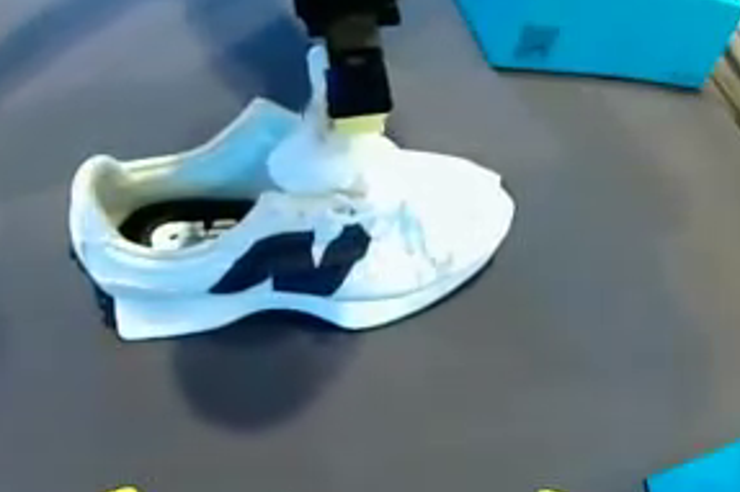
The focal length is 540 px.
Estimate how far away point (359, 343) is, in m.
0.360
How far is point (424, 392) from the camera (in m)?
0.348
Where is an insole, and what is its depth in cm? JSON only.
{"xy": [184, 222], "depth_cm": 34.3}
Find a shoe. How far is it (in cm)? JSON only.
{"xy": [349, 230], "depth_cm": 31.6}
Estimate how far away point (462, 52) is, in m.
0.508
